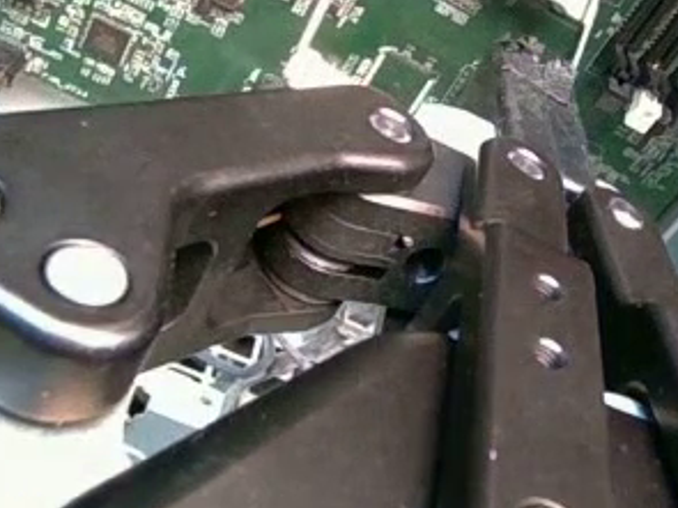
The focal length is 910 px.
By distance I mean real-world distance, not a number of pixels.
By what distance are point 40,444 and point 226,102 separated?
44mm

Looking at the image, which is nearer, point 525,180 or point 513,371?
point 513,371

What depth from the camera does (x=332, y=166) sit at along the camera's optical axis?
0.10m

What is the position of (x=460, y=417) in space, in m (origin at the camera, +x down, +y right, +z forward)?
(0.013, 0.010, 0.075)

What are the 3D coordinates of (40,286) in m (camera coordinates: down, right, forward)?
(0.002, -0.022, 0.070)

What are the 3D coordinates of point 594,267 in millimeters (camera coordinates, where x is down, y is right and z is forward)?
(2, 32, 113)

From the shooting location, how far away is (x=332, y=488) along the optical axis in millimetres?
68

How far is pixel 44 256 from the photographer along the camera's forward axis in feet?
0.24

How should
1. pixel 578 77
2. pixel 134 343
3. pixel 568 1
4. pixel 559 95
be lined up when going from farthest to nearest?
pixel 578 77 > pixel 568 1 > pixel 559 95 > pixel 134 343

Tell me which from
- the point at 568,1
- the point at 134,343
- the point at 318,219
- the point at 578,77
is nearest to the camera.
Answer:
the point at 134,343

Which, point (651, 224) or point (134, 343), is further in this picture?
point (651, 224)

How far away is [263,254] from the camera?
0.11m

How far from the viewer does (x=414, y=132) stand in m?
0.12

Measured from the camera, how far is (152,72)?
25.4 cm

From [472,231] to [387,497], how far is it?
0.04 m

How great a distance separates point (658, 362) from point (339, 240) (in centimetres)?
3.9

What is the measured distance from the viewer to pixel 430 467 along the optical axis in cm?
7.3

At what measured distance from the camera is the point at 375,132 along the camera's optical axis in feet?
0.36

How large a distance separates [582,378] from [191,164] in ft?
0.14

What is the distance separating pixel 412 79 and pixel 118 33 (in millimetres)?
80

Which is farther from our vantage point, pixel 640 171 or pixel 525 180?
pixel 640 171

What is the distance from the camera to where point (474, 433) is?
71 mm

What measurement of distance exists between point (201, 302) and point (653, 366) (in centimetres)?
5.0
